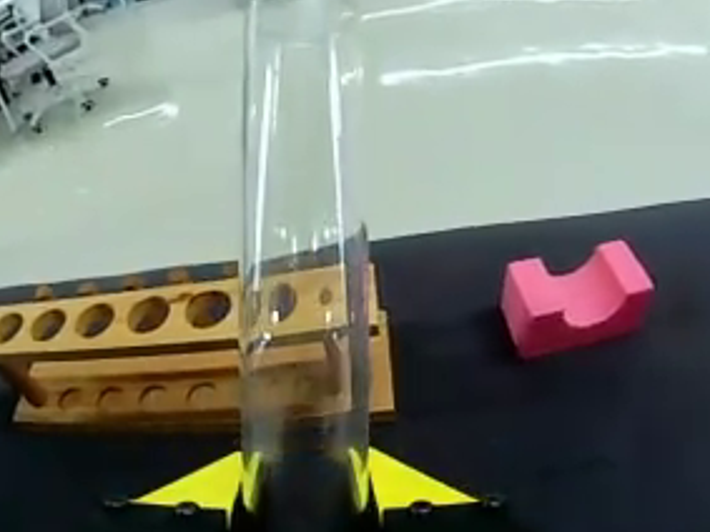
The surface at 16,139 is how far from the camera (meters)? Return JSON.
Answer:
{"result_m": 2.55}
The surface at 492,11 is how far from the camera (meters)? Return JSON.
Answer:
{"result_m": 2.86}
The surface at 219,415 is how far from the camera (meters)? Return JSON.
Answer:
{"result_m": 0.28}
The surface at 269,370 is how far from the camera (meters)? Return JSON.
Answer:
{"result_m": 0.09}
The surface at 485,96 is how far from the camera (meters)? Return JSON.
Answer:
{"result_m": 2.12}
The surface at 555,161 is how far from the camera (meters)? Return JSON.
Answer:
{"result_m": 1.74}
